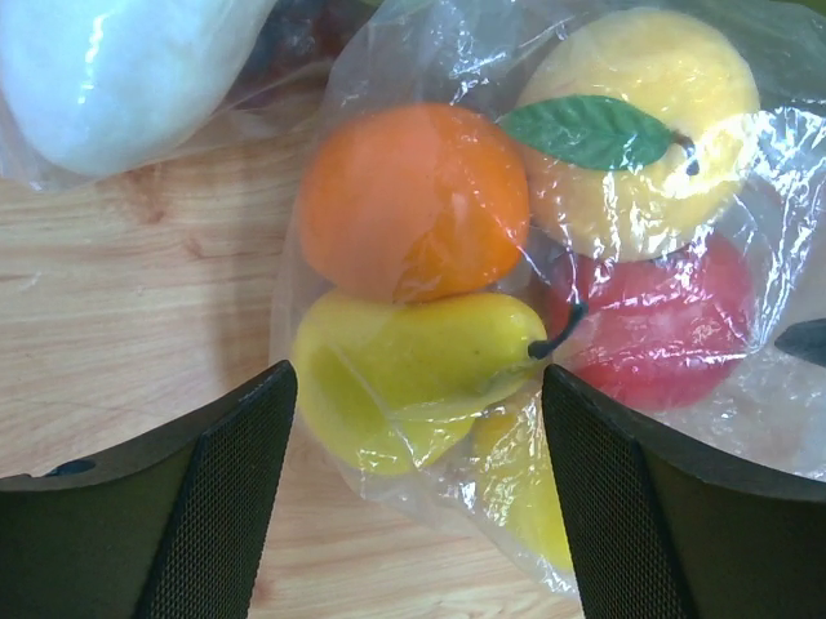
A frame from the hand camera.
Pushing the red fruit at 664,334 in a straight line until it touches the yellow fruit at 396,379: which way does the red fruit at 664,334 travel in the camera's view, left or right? left
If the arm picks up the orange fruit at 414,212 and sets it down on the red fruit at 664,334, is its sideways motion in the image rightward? yes
